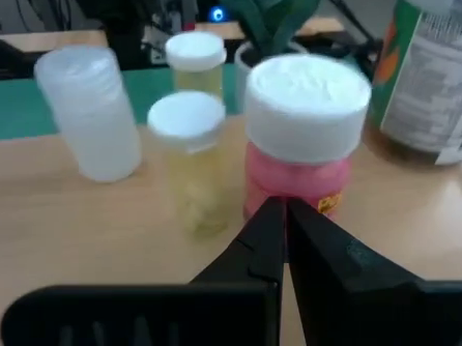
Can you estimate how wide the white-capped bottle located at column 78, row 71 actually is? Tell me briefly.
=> About 3.3 centimeters.
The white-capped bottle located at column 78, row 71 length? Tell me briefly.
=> Maybe 6.7 centimeters.
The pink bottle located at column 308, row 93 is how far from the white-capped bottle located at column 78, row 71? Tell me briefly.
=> Around 10.4 centimeters, point to point.
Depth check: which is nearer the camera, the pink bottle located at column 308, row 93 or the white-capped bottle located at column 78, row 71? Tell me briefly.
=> The pink bottle is closer.
